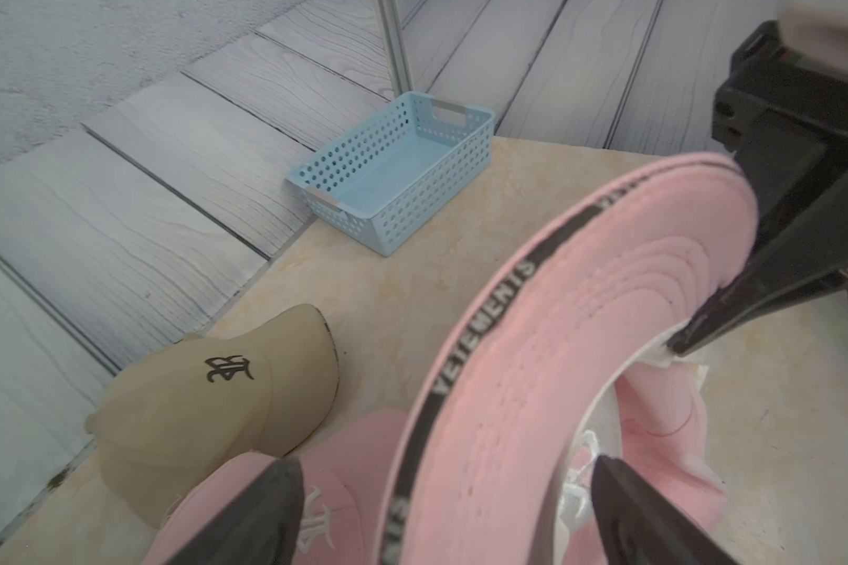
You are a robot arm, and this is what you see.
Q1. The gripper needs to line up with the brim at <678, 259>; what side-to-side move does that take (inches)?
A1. right by 2.4in

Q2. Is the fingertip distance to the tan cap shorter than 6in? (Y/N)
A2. N

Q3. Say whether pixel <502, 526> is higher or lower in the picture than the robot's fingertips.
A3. lower

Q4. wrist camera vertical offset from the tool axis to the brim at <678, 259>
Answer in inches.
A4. up by 1.9in

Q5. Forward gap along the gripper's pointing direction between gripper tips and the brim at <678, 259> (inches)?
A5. roughly 0.8in

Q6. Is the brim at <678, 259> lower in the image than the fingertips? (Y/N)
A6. N

